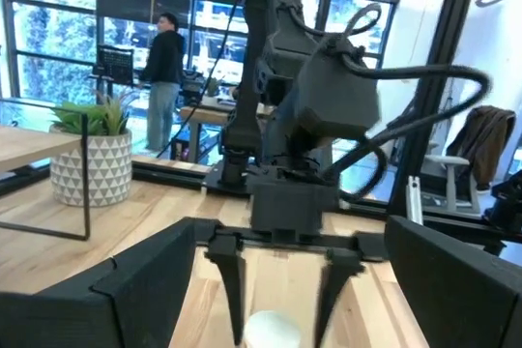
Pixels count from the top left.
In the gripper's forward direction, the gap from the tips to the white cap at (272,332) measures 0.092 meters.
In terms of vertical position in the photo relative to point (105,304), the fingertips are further up.
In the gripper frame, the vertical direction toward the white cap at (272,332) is down.
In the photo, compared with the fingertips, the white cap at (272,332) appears lower.
